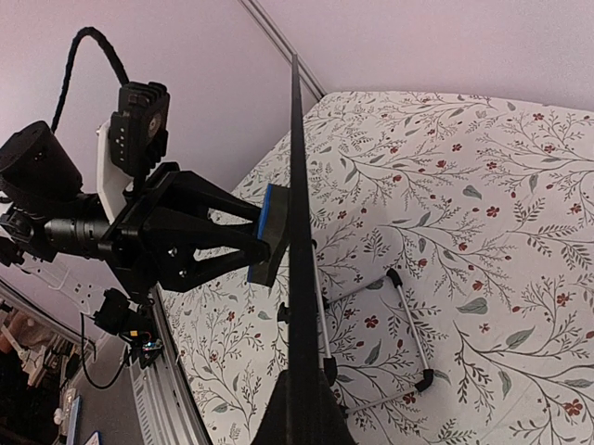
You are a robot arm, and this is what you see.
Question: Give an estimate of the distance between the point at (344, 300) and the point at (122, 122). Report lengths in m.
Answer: Estimated: 0.333 meters.

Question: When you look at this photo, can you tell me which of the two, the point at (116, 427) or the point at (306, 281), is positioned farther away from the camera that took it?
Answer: The point at (116, 427) lies farther out.

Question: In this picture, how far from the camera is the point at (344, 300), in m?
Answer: That's 0.396 meters.

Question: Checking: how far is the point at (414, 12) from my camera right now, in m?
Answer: It's about 0.442 meters away.

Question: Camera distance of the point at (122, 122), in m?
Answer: Looks like 0.144 meters.

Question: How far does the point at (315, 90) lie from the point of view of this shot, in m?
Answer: Approximately 0.890 meters.

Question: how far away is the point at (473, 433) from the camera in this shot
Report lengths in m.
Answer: 0.208 meters.

